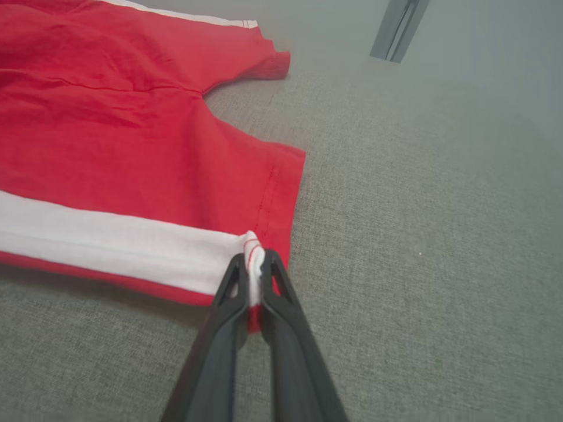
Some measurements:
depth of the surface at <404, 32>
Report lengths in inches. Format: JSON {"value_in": 24.6}
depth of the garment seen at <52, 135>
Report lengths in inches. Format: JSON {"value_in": 6.6}
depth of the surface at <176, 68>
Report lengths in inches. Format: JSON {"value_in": 8.7}
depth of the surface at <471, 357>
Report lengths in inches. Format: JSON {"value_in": 5.5}
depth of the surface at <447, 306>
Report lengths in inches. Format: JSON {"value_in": 6.0}
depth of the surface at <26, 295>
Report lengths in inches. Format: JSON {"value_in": 4.5}
